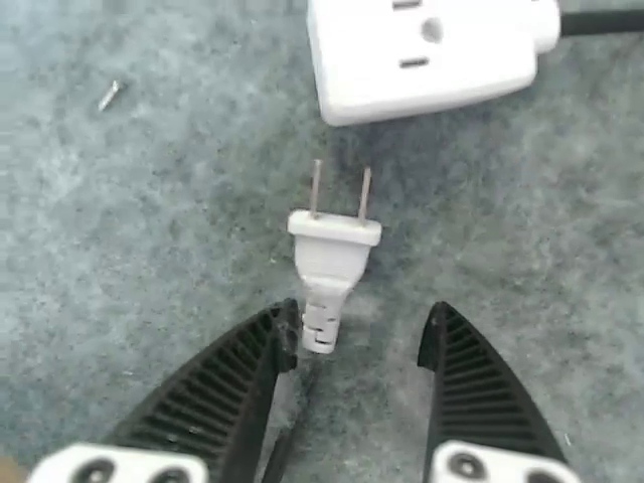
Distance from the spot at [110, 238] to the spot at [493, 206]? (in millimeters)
107 mm
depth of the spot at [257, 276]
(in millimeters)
129 mm
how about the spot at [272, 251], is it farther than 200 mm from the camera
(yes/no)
no
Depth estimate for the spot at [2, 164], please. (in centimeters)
12.6 cm
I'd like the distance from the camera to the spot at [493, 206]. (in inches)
4.9 in
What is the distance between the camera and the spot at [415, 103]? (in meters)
0.102 m
